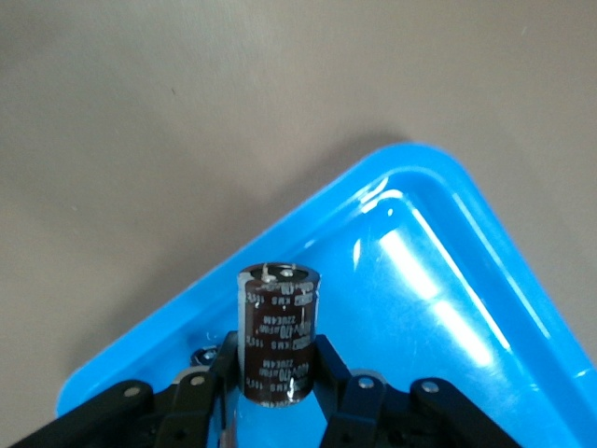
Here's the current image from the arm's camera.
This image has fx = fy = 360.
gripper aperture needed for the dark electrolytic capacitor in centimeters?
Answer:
2.8
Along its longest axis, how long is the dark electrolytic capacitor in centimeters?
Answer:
5.2
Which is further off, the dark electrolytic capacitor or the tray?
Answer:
tray
